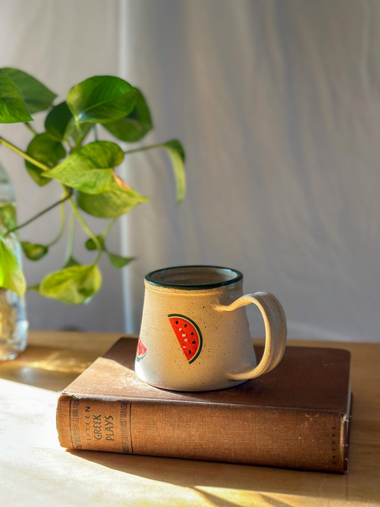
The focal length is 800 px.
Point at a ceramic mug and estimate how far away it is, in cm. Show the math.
Location: (203, 329)
Endpoints: (141, 327), (286, 332)
Size in pixels = sqrt((286 - 141)**2 + (332 - 327)**2) = 145 px
Physical size ~ 10.7 cm
Distance = focal length * physical size / size in pixels = 800 * 10.7 / 145 = 59.0 cm
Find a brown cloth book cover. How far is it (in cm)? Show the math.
Location: (217, 417)
Endpoints: (57, 411), (348, 415)
Size in pixels = sqrt((348 - 57)**2 + (415 - 411)**2) = 291 px
Physical size ~ 21.0 cm
Distance = focal length * physical size / size in pixels = 800 * 21.0 / 291 = 57.7 cm
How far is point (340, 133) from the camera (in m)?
0.88
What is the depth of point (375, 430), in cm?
61.6
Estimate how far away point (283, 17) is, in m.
0.88
